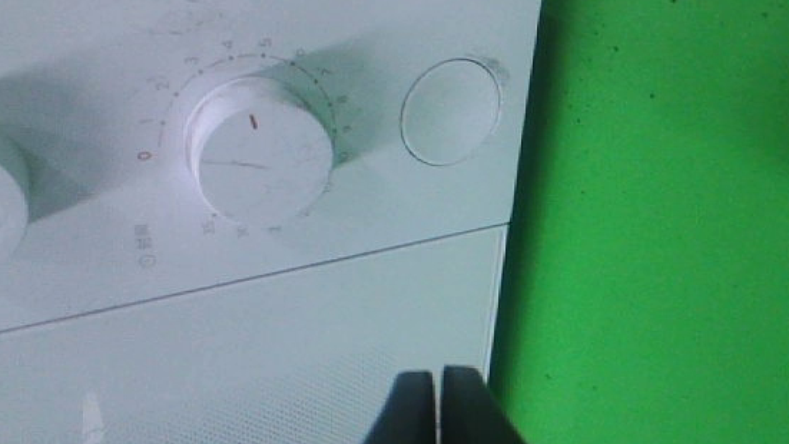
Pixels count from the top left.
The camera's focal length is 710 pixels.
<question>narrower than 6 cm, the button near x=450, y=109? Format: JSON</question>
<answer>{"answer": true}</answer>
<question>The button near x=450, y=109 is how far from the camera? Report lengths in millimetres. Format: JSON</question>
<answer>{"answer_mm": 215}</answer>
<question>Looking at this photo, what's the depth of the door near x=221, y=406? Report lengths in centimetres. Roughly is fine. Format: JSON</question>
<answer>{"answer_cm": 24}</answer>
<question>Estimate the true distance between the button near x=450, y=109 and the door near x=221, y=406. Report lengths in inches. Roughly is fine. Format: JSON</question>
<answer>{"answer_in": 5}</answer>
